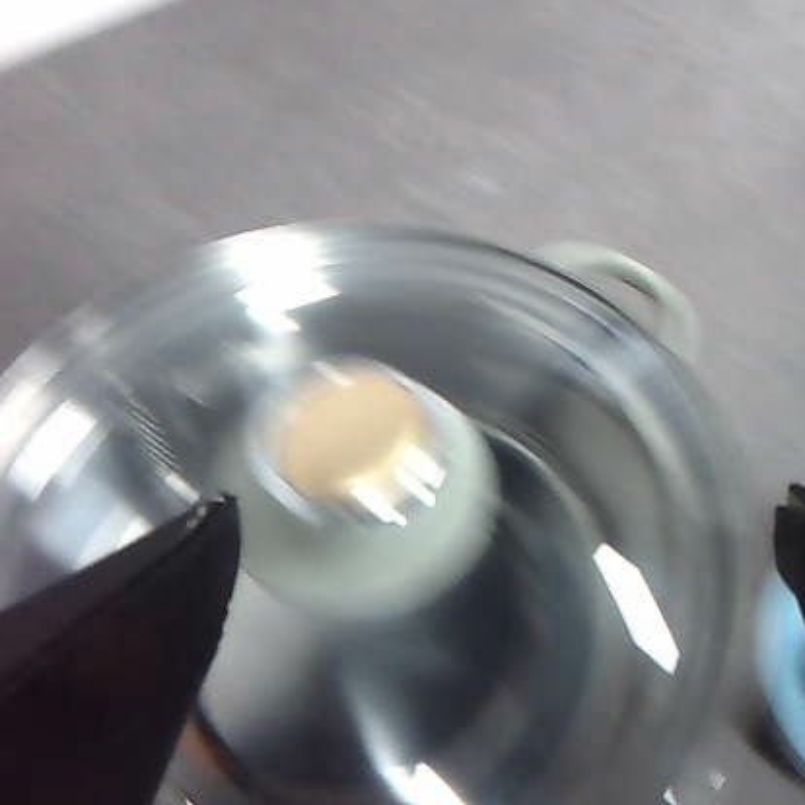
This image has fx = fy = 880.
How far are you from the blue bowl at (802, 716)? Measure from the fingertips. Tell me briefly. About 0.284 m.
Along the approach direction, how far must the gripper still advance to reach the lid at (479, 475)? Tell me briefly. Still 0.104 m.
Exercise: find the lateral displacement from the fingertips to the lid at (479, 475). Tell me briefly. That's 0.009 m left.
